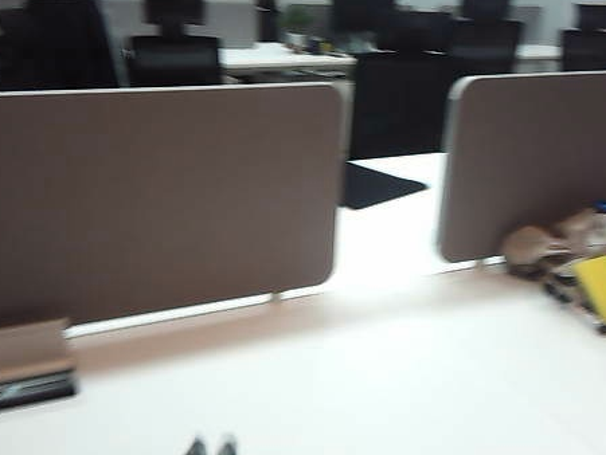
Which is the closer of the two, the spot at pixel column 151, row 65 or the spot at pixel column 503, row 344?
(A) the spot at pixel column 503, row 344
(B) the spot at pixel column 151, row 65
(A) the spot at pixel column 503, row 344

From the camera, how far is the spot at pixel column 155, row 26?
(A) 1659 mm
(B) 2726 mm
(B) 2726 mm

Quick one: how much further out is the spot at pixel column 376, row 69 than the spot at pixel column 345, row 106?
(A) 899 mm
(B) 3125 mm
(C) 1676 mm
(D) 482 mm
(C) 1676 mm

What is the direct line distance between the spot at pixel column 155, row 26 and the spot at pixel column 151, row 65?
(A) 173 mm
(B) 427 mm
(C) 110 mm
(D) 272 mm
(A) 173 mm

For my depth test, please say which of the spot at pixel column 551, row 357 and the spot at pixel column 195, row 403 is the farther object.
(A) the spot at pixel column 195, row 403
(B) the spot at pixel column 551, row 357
(B) the spot at pixel column 551, row 357

